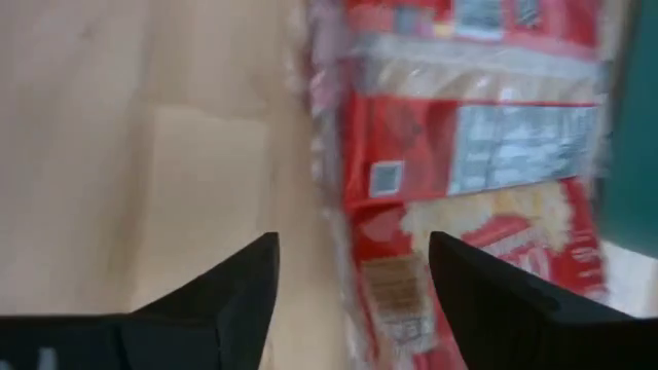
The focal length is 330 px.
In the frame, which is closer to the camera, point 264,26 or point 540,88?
point 264,26

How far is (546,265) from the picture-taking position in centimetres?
17.0

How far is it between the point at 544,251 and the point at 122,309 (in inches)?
7.62

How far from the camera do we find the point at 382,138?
0.124 metres

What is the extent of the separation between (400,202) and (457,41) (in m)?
0.070

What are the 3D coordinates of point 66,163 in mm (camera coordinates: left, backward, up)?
(81, -103, 7)

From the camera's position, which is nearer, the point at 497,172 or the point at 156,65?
the point at 156,65

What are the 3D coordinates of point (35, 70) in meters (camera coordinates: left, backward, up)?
(0.086, -0.097, 0.034)

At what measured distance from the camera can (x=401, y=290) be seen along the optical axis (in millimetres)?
130

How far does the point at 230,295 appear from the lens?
6.4 cm

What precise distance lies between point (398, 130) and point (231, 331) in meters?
0.091

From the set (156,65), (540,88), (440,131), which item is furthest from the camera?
(540,88)

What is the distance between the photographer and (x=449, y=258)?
9.0cm

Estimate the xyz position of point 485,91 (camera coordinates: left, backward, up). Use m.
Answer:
(-0.070, -0.145, 0.041)

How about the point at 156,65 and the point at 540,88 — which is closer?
the point at 156,65

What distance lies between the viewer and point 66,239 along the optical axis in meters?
0.105

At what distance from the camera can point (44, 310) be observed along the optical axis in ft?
0.344

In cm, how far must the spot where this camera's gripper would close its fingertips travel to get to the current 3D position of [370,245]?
2.1

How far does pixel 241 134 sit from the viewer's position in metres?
0.128

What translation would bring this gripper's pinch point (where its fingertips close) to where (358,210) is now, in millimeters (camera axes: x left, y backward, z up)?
(-2, -16, 10)

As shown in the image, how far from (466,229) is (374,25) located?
9.7cm

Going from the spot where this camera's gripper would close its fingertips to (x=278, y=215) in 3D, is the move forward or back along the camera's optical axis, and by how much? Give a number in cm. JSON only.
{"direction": "forward", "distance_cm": 3.0}

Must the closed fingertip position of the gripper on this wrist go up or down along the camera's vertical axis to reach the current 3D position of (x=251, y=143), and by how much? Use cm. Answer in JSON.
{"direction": "up", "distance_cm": 3.6}

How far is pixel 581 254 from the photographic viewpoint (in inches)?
7.35

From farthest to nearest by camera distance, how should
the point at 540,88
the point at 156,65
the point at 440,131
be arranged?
1. the point at 540,88
2. the point at 440,131
3. the point at 156,65

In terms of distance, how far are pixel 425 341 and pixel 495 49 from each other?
12.7 centimetres

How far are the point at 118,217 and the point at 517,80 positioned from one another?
175 mm
